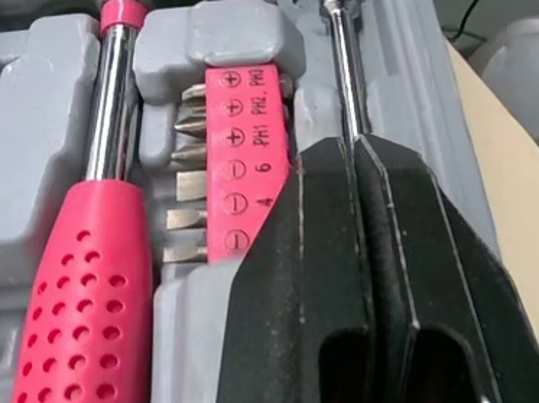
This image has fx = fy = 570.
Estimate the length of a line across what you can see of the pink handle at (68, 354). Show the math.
Physical size ~ 2.2 cm
Opposite edges: (21, 348), (148, 366)
Apparent size = sqrt((148 - 21)**2 + (366 - 348)**2) = 128 px
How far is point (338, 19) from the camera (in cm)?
13.5
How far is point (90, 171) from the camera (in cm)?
11.7
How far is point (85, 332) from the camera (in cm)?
9.5
